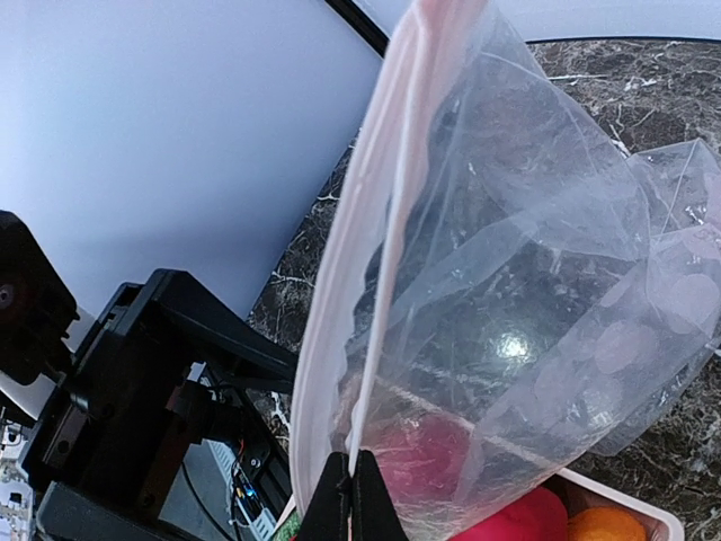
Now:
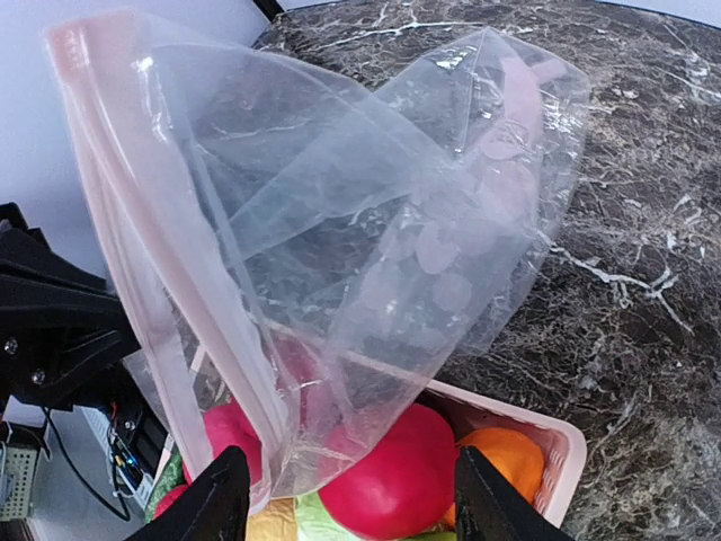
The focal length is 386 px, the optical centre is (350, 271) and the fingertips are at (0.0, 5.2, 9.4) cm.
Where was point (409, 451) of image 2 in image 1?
[526, 532]
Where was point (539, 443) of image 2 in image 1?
[644, 524]
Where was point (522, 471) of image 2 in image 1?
out of view
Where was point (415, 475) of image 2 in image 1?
out of view
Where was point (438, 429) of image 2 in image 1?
[553, 508]
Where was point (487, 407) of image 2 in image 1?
[602, 493]
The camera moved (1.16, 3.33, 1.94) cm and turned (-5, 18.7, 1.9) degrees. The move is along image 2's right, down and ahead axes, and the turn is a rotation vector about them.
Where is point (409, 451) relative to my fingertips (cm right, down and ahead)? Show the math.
Match in image 1: (526, 532)
Lens distortion: too large to triangulate
Estimated depth ≈ 16.8 cm
Right of the camera ≈ 2.8 cm
Down from the camera ≈ 8.5 cm
From the fingertips = (right, down, depth) − fingertips = (2.8, 8.5, 16.8) − (0.0, 5.2, 9.4) = (2.8, 3.3, 7.4) cm
Would the fingertips close on that exact spot? no
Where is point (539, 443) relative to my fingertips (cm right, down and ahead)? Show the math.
Match in image 1: (644, 524)
Lens distortion: too large to triangulate
Estimated depth ≈ 21.3 cm
Right of the camera ≈ 12.2 cm
Down from the camera ≈ 11.1 cm
From the fingertips = (right, down, depth) − fingertips = (12.2, 11.1, 21.3) − (0.0, 5.2, 9.4) = (12.2, 5.9, 11.9) cm
Would the fingertips close on that exact spot? no
